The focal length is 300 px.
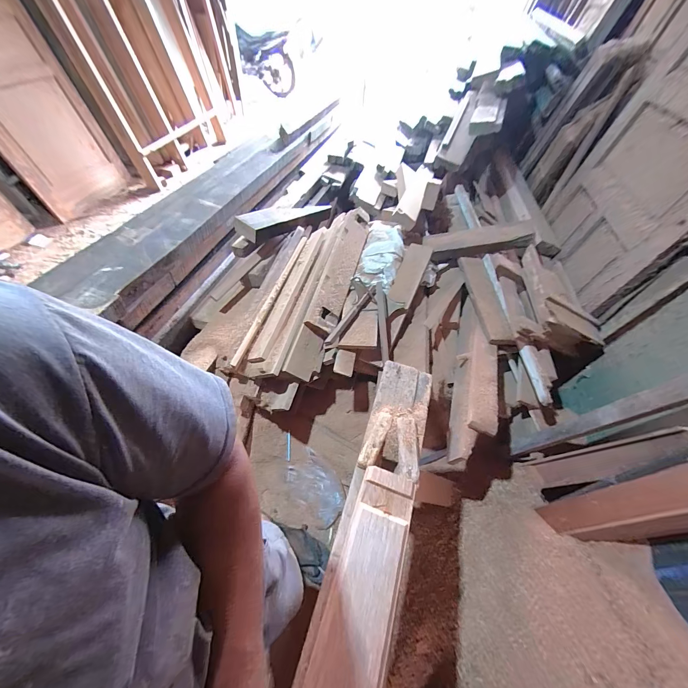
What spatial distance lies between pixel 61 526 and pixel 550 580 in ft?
3.27

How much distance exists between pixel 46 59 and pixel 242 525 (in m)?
2.70

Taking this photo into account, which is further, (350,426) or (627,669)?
(350,426)

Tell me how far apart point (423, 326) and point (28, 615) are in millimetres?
1103

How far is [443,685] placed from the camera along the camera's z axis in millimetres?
765

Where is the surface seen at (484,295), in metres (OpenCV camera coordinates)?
(0.542, -0.188, 1.148)

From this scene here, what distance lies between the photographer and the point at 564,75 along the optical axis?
1.24m

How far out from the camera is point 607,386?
2.926ft

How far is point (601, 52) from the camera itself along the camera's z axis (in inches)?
46.37

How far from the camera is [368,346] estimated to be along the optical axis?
3.634ft

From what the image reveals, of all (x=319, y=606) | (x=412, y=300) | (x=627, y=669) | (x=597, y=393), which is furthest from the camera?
(x=412, y=300)

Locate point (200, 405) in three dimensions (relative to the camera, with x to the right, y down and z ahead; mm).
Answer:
(-123, 53, 255)

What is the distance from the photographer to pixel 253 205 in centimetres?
149.6

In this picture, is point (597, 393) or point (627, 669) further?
point (597, 393)

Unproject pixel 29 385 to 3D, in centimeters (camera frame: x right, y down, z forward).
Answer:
(-14.3, 1.9, 13.6)

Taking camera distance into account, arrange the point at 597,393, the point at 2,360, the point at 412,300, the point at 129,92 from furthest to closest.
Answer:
the point at 129,92
the point at 412,300
the point at 597,393
the point at 2,360

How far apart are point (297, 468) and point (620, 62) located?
1.92 m

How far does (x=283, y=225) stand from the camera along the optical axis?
1387 mm

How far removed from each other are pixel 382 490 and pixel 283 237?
125.0cm

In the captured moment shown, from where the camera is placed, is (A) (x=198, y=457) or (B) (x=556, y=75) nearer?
(A) (x=198, y=457)

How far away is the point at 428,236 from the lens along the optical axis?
4.272 ft

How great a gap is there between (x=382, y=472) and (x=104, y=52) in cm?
256.5

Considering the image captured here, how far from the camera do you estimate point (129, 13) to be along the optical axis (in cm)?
170.4
